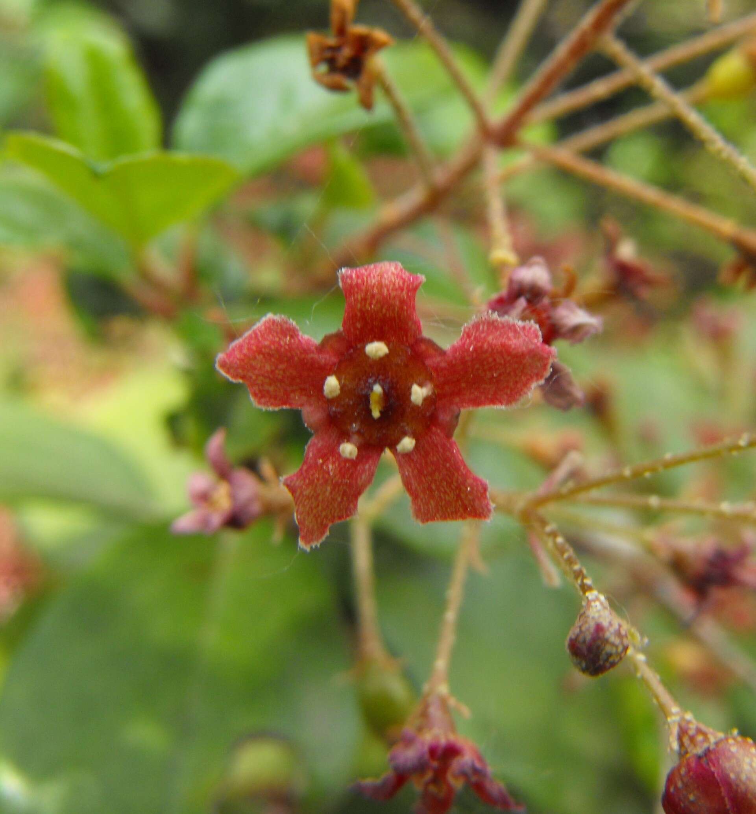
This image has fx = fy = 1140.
Before I do anything, I need to know how wide the five-petaled flower @ <386, 397> is. -> around 0.4 inches
closer to camera: the withered flower @ <551, 322> or the glossy green leaf @ <291, 102>? -> the withered flower
